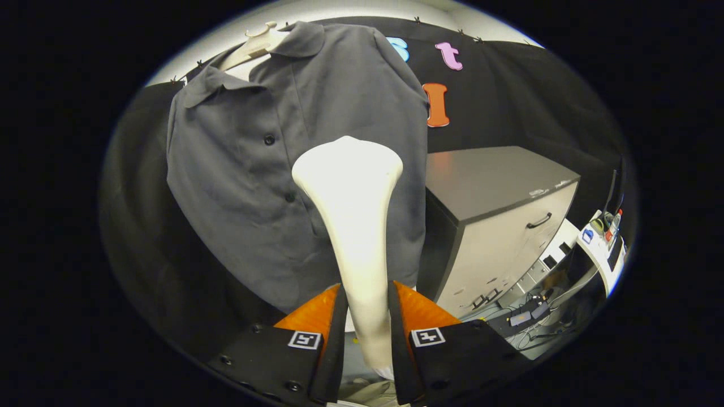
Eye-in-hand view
> What is the distance between the camera and point <308, 106>, in cm? Just the number.
21
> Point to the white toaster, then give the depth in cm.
not in frame
> Find the cabinet and give the pixel.
<498, 226>
> Judging by depth only, is point <219, 207> nearer to the viewer than point <292, 105>? Answer yes or no.
no
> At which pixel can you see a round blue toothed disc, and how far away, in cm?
not in this picture
